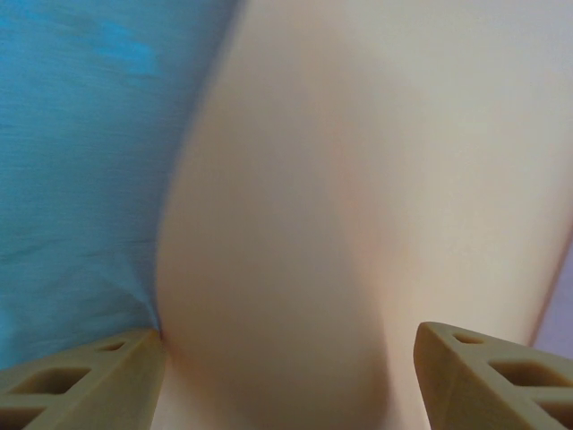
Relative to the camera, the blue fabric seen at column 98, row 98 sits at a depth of 0.08 m.
